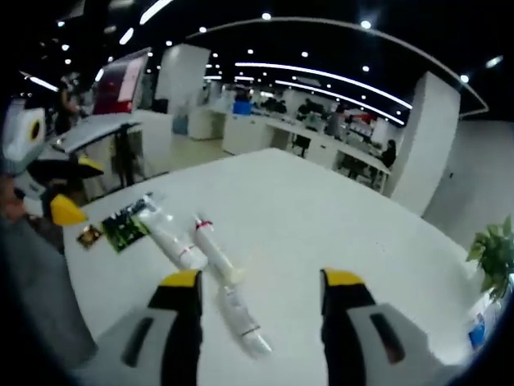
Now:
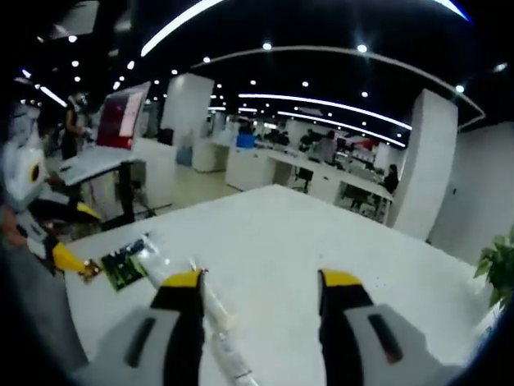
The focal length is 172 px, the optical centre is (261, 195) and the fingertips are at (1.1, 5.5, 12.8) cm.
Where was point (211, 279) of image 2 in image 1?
[216, 234]
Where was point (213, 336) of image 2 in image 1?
[219, 289]
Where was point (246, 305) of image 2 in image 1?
[251, 259]
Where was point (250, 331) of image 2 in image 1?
[256, 286]
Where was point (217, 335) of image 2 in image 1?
[223, 289]
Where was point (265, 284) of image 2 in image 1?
[268, 239]
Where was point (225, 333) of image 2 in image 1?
[232, 287]
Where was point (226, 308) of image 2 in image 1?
[232, 262]
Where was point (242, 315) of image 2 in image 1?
[247, 270]
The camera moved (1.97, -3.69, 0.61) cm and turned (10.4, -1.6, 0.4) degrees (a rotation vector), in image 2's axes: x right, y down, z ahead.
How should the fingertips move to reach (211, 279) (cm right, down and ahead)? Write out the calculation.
Match in image 1: (216, 234)
Lens distortion: too large to triangulate
Estimated depth ~ 32.6 cm
Right of the camera ~ -10.7 cm
Down from the camera ~ 18.0 cm
From the fingertips = (right, down, depth) - fingertips = (-10.7, 18.0, 32.6) - (1.1, 5.5, 12.8) = (-11.8, 12.5, 19.8) cm
Between the fingers? no
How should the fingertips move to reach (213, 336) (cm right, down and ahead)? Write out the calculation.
Match in image 1: (219, 289)
Lens distortion: too large to triangulate
Estimated depth ~ 19.2 cm
Right of the camera ~ -7.5 cm
Down from the camera ~ 21.9 cm
From the fingertips = (right, down, depth) - fingertips = (-7.5, 21.9, 19.2) - (1.1, 5.5, 12.8) = (-8.6, 16.4, 6.4) cm
Between the fingers? no
